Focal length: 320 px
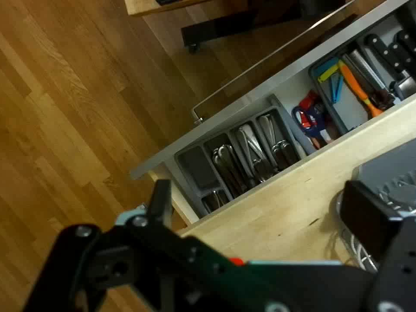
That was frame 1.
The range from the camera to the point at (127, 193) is one hundred fifty-nine centimetres.
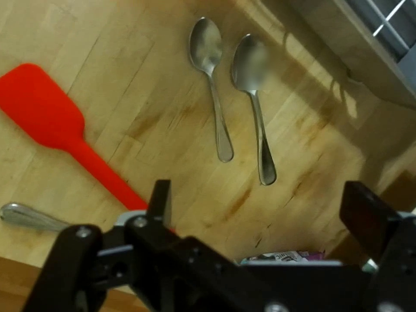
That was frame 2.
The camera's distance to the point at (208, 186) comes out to forty centimetres.
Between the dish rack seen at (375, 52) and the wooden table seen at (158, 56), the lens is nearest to the dish rack.
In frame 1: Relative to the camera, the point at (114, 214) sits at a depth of one hundred sixty-two centimetres.
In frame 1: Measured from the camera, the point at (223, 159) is seventy-three centimetres away.
